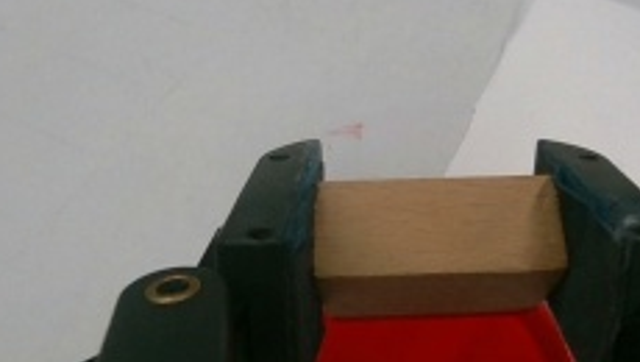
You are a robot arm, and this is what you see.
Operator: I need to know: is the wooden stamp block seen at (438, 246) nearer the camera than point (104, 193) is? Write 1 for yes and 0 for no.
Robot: 1
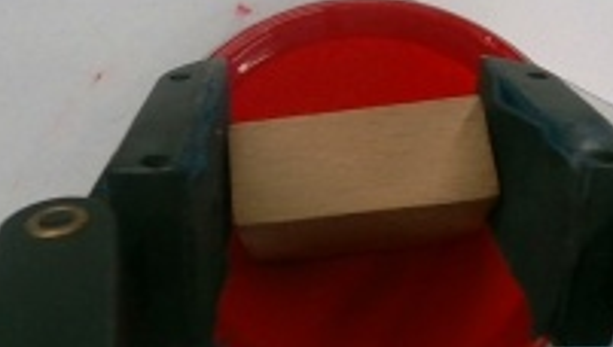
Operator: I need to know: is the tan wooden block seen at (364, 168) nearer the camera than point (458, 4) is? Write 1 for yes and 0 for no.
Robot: 1
